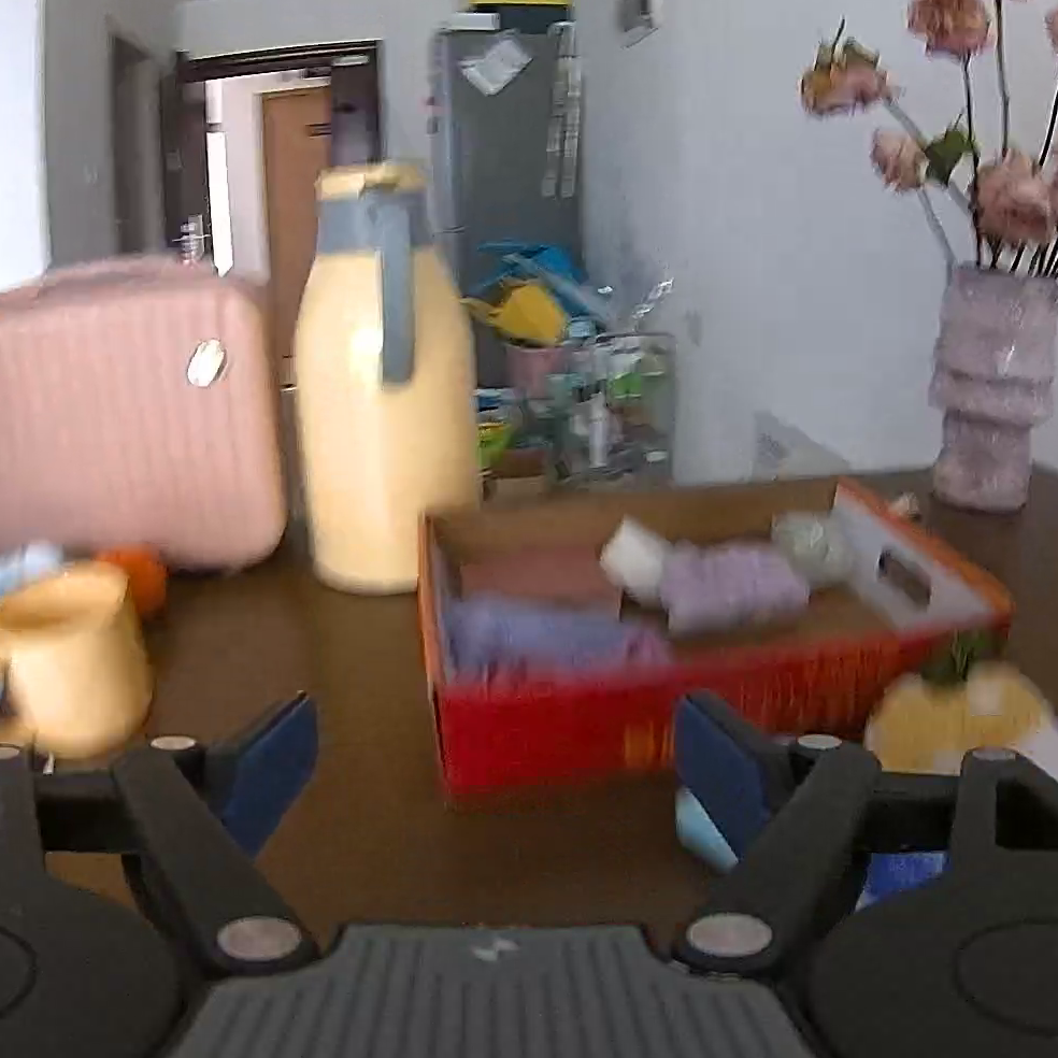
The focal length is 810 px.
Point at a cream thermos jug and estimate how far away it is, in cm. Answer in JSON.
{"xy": [381, 332], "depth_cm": 51.6}
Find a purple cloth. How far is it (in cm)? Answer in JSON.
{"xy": [727, 585], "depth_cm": 50.8}
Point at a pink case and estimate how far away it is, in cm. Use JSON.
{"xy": [105, 405], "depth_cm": 56.7}
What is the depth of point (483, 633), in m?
0.451
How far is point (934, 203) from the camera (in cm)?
104.8
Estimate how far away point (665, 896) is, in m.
0.317
